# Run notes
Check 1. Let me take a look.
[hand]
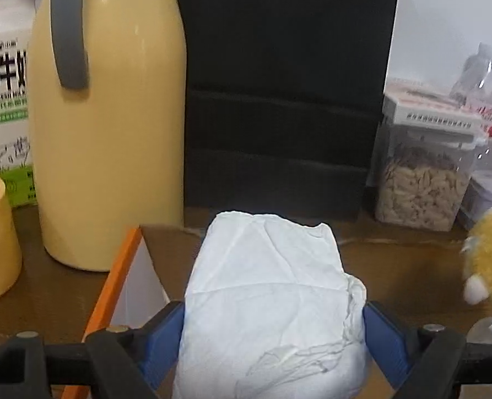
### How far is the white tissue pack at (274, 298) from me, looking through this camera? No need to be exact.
roughly 6 in

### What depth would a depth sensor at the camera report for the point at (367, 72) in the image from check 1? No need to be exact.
roughly 15 in

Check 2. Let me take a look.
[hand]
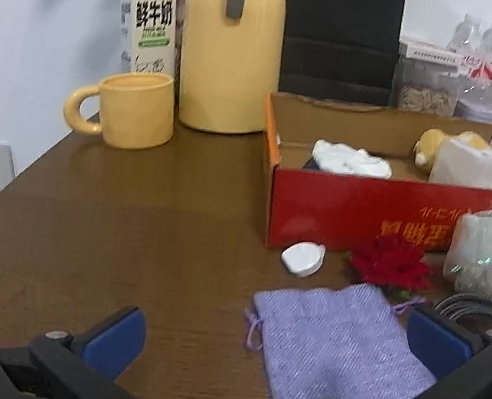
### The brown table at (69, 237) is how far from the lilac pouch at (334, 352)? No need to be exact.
roughly 9 in

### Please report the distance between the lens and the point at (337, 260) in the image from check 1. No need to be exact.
roughly 6 in

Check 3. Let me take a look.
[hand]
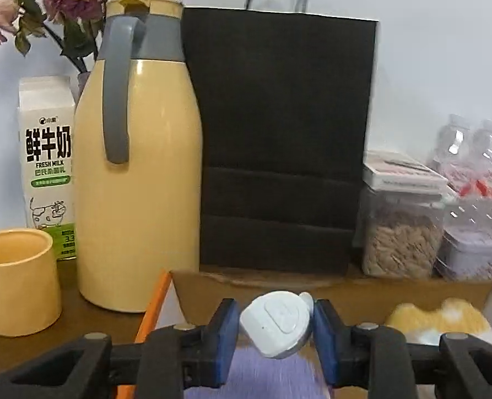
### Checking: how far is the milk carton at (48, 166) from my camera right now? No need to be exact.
roughly 18 in

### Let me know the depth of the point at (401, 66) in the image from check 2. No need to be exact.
roughly 24 in

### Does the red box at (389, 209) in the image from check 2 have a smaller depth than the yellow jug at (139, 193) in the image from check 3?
yes

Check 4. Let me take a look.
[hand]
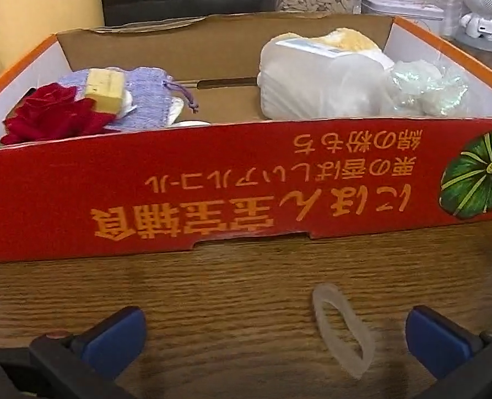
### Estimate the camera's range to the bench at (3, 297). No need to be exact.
roughly 7 in

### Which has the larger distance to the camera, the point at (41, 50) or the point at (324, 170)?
the point at (41, 50)

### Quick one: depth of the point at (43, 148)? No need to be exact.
roughly 6 in

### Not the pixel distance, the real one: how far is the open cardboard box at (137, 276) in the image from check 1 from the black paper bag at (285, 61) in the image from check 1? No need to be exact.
roughly 10 in

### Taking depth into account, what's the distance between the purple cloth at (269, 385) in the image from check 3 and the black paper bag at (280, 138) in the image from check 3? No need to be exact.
roughly 13 in

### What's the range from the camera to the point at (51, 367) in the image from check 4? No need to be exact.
roughly 3 in

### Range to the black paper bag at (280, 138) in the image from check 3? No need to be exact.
roughly 19 in

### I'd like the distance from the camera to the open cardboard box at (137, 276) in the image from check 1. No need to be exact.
roughly 10 in

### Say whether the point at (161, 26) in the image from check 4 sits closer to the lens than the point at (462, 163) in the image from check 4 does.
no

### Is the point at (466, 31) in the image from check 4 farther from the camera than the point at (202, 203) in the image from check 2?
yes

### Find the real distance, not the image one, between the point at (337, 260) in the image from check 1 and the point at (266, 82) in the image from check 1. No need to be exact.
roughly 11 in

